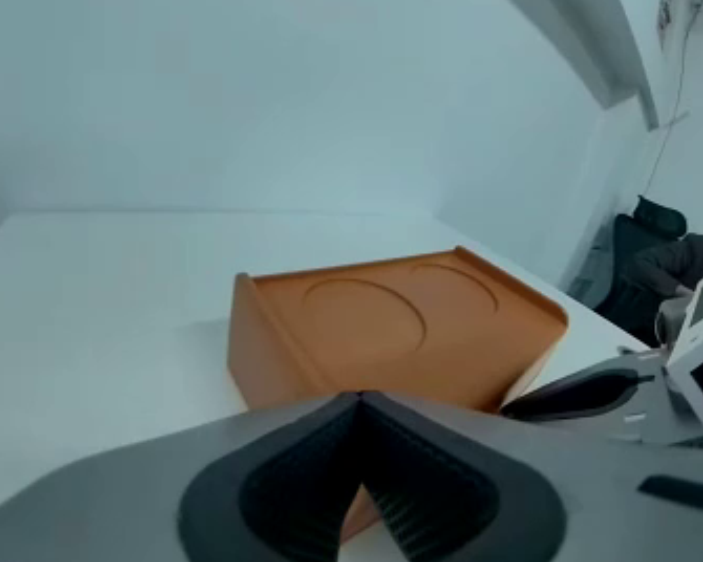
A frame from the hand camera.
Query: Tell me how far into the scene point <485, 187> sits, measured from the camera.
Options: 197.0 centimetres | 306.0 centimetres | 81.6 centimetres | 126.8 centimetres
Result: 81.6 centimetres
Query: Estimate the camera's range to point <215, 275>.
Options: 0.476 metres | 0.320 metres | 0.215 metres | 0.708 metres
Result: 0.320 metres
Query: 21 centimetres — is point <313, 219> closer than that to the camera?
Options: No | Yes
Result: No
